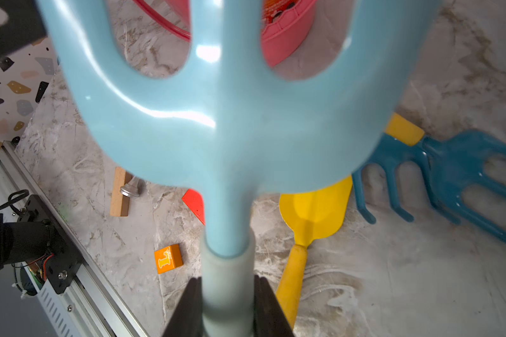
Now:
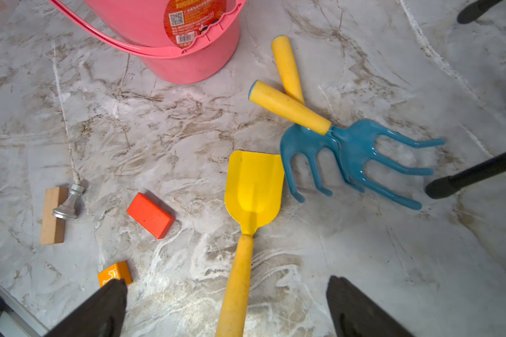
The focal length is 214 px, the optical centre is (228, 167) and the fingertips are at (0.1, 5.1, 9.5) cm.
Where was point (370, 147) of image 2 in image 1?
[476, 167]
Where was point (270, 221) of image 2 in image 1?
[329, 235]
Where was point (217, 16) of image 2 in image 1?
out of view
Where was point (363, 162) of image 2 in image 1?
[463, 185]
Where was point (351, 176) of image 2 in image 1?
[442, 200]
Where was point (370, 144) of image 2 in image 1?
[478, 163]
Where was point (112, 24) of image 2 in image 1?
[177, 8]
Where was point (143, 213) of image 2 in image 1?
[196, 202]
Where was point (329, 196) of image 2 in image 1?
[408, 220]
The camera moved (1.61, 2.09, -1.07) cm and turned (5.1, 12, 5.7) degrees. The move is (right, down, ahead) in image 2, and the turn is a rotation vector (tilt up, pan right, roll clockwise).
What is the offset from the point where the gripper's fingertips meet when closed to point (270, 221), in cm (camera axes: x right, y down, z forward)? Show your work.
In image 1: (329, 235)
Lens distortion: small
Corrected for the turn = (329, 235) rotated by (-5.1, -12, -5.7) degrees = (287, 243)
Parallax in y = 243 - 221 = 22 px
Pixels from centre = 243 - 167 = 76 px
Depth = (focal length * move down - pixels from centre * move ahead) / parallax = (214 * 2.09 - 76 * (-1.07)) / 22 = (447.26 - (-81.32)) / 22 = 528.58 / 22 = 24.0 cm
Right of the camera: about 4.7 cm
Down from the camera: about 5.6 cm
From the fingertips = (right, down, depth) - fingertips = (4.7, 5.6, 24.0) - (0.1, 5.1, 9.5) = (4.6, 0.5, 14.5) cm
If I closed now, would that point be between the fingertips? no
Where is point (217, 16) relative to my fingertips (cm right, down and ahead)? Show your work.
In image 1: out of view, so can't triangulate
Depth by eye: about 23.2 cm
Right of the camera: about -1.3 cm
Down from the camera: about -15.3 cm
From the fingertips = (right, down, depth) - fingertips = (-1.3, -15.3, 23.2) - (0.1, 5.1, 9.5) = (-1.4, -20.4, 13.7) cm
If I closed now, would that point be between the fingertips? no
